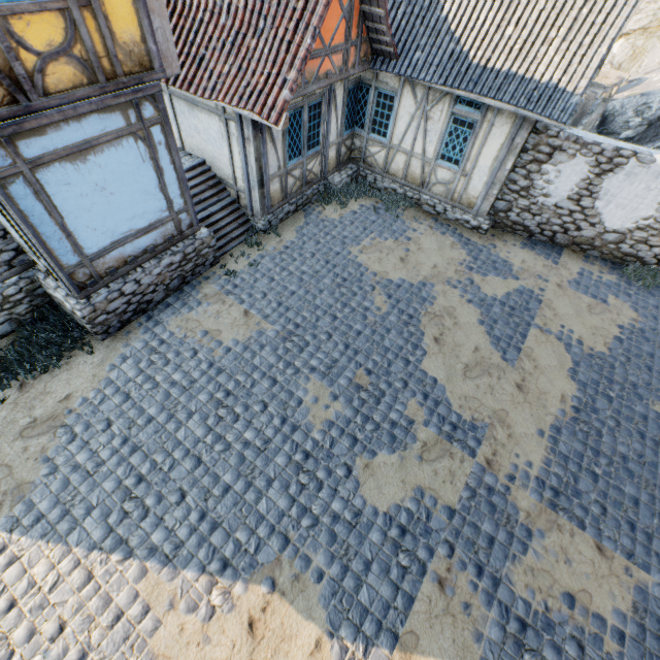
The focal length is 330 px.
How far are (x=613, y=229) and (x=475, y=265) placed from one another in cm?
412

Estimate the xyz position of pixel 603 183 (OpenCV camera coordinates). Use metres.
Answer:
(7.32, -3.93, 8.82)

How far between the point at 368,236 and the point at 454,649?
907 cm

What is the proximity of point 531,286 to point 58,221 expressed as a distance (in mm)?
10833

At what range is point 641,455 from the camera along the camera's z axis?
6520mm

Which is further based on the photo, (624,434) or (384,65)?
(384,65)

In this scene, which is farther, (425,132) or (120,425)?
(425,132)

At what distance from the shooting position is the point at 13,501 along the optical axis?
5242mm

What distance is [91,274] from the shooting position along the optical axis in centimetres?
642

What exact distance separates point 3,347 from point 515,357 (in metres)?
11.1

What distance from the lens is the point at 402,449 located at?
20.4 ft

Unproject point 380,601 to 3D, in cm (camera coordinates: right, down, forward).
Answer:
(74, 400, 486)

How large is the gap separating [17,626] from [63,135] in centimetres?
692

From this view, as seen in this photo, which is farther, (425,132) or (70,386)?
(425,132)

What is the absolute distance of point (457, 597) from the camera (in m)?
4.95

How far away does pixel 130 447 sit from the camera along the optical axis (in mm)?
5867

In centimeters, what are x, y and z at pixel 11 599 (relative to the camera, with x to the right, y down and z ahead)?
(-439, 373, 456)

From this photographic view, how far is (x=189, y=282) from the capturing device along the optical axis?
8.27 metres

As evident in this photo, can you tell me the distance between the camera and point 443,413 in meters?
6.73

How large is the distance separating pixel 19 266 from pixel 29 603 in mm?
5908

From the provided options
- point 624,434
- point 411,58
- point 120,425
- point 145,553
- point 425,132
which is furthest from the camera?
point 425,132

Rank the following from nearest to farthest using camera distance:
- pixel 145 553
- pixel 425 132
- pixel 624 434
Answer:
pixel 145 553
pixel 624 434
pixel 425 132

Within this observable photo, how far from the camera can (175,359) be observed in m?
6.99
